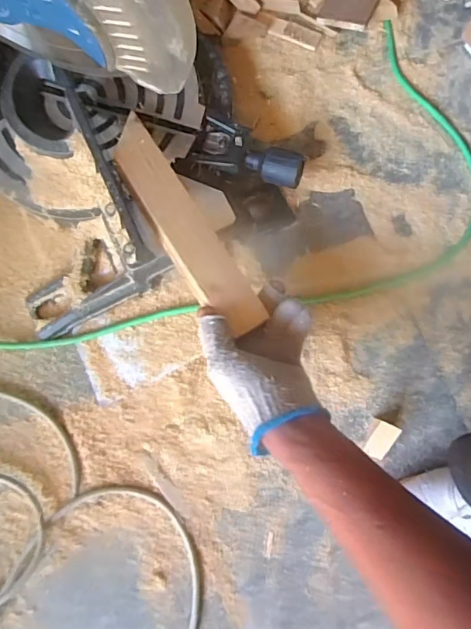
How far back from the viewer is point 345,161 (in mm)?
587

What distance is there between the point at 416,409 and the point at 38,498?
410 millimetres

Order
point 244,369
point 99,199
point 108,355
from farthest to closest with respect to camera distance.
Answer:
point 108,355 > point 99,199 > point 244,369

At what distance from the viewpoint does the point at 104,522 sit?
55.6 centimetres

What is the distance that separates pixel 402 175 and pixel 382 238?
0.297 feet

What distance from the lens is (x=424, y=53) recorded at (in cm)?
59.2

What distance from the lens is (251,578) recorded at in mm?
544

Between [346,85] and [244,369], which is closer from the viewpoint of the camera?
[244,369]

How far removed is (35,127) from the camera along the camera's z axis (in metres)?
0.524

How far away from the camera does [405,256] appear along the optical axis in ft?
1.822

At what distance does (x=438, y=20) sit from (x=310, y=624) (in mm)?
732

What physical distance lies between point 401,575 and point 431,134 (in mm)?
488

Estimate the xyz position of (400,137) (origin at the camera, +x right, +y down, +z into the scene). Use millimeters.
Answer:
(210, -225, 583)

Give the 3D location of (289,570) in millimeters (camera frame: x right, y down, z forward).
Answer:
(58, 257, 542)

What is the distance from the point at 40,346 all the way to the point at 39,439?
99 mm

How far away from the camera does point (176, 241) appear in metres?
0.490

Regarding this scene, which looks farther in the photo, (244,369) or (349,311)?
(349,311)

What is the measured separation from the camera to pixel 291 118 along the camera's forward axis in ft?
1.960

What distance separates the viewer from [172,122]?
53.7 cm

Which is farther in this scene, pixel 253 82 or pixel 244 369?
pixel 253 82

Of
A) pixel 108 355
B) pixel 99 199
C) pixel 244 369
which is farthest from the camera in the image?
pixel 108 355

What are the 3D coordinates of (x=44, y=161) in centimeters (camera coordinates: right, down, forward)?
(-20.4, -16.6, 53.3)

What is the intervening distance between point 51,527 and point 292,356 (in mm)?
304
